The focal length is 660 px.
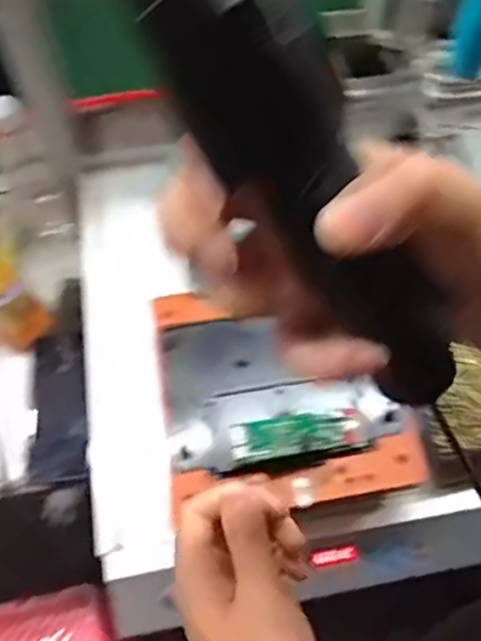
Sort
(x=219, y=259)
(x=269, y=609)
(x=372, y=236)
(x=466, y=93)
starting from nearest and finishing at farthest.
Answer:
(x=372, y=236)
(x=219, y=259)
(x=269, y=609)
(x=466, y=93)

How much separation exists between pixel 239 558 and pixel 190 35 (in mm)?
278

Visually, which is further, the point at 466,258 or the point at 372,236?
the point at 466,258

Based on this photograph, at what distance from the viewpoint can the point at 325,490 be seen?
52.5 centimetres

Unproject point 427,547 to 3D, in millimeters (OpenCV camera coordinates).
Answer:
(160, 191, 570)

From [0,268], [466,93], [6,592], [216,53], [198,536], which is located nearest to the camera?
[216,53]

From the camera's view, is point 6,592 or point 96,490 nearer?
point 96,490

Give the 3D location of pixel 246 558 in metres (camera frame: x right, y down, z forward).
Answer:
(0.004, 0.124, 0.358)

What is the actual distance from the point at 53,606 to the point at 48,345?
1.305ft

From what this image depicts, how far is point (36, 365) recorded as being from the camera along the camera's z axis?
31.31 inches

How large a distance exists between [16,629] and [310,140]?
0.951 meters

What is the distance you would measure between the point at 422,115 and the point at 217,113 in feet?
1.358

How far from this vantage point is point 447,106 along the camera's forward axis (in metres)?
0.505

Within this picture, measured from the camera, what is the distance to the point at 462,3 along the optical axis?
1.472ft

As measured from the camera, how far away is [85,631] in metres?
0.934

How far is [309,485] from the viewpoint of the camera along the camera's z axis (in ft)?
1.680

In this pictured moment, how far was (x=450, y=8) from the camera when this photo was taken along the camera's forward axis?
0.459m

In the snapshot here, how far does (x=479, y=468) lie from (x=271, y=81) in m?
0.470

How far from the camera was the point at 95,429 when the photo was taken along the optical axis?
0.599 metres

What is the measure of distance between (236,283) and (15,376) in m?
0.613

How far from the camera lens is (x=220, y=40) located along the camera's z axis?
0.531 ft

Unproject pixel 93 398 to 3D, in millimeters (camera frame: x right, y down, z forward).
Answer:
(-131, 68, 611)

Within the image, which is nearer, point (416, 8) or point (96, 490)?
point (416, 8)
